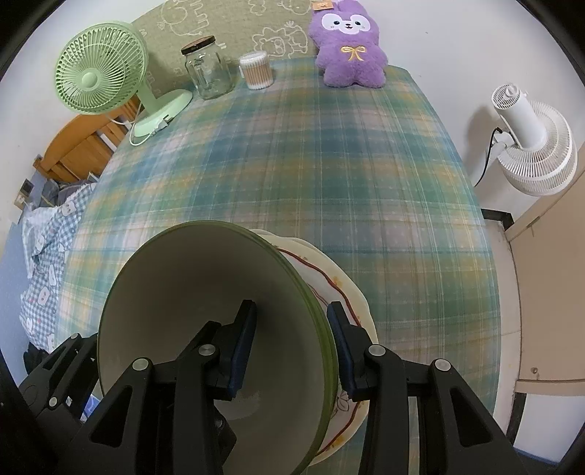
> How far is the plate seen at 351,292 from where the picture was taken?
It's about 15.6 cm away.
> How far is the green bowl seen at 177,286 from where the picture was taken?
It's about 11.8 cm away.
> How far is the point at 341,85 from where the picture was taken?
It's about 32.2 cm away.
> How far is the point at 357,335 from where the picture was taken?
It's about 8.5 cm away.
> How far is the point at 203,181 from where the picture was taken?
It's about 28.1 cm away.
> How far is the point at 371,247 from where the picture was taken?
It's about 21.0 cm away.
